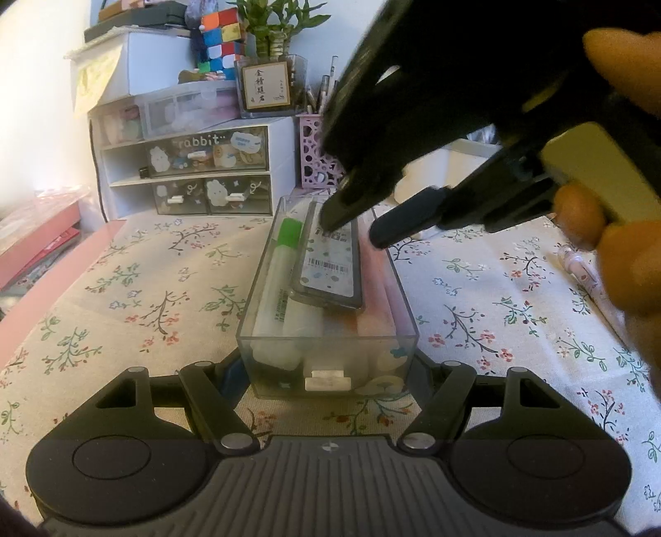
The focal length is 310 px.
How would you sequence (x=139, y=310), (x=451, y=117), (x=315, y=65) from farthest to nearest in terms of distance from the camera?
(x=315, y=65) → (x=139, y=310) → (x=451, y=117)

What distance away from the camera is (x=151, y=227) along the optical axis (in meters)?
0.293

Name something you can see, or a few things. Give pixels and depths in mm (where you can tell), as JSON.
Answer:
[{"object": "flat refill case", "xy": [331, 264]}, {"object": "pink pen", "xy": [578, 269], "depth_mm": 214}, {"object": "clear box", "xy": [326, 331]}, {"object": "flowery cloth", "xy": [124, 289], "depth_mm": 205}, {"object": "green-capped marker", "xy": [281, 264]}]

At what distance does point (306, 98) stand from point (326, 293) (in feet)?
1.101

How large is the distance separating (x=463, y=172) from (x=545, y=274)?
127 mm

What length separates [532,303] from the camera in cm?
19.4

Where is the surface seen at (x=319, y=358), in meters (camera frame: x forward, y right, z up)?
(0.112, -0.003, -0.029)

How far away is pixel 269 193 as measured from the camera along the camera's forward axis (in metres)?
0.295

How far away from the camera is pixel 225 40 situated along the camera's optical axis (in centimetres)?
27.9

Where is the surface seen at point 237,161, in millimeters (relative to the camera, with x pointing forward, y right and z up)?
(278, -90, 115)

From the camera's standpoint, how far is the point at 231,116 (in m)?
0.320

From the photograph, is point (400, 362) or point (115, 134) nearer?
point (400, 362)

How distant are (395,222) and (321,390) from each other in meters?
0.086

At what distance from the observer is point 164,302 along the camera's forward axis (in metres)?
0.194

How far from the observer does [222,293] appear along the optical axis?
0.666 ft

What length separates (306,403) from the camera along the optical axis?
0.448 ft

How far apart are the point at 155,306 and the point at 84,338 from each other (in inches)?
2.37

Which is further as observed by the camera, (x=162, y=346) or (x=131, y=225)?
(x=131, y=225)
